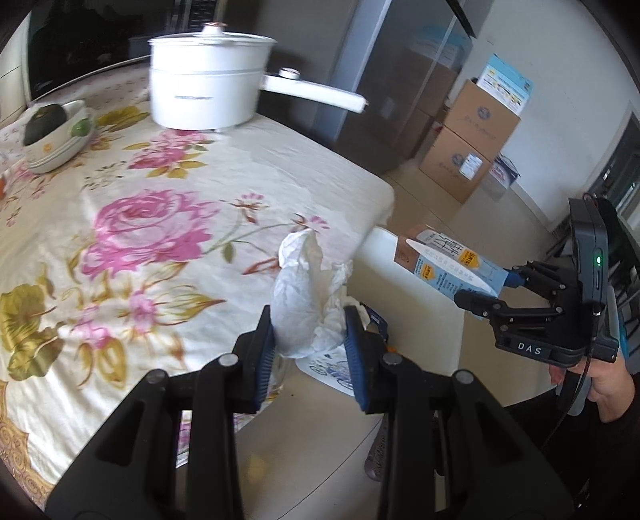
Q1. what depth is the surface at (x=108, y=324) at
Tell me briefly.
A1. Close to 0.159m.

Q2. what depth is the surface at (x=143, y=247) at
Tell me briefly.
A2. Close to 0.212m.

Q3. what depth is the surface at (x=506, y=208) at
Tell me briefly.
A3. Close to 1.442m.

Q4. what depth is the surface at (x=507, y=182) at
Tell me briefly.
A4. Close to 1.669m.

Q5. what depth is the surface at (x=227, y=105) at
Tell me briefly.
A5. Close to 0.340m.

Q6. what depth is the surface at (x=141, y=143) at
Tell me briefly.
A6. Close to 0.314m.

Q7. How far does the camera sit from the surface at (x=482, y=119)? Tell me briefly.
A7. 0.831m, roughly.

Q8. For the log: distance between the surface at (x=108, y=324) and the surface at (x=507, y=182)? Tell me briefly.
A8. About 2.627m.

